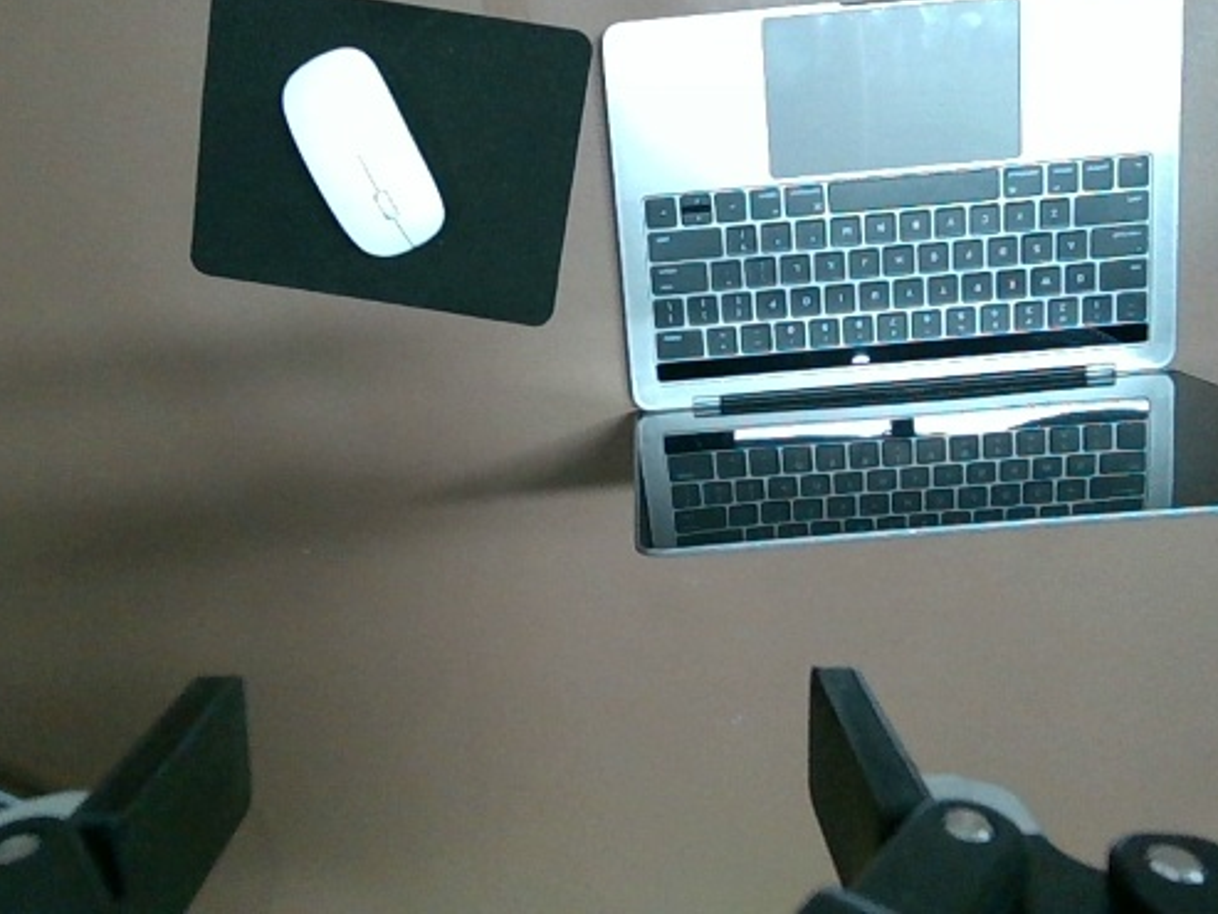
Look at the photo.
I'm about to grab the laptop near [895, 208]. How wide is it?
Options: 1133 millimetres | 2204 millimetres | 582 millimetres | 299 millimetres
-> 299 millimetres
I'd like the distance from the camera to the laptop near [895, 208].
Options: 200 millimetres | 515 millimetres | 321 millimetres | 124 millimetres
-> 515 millimetres
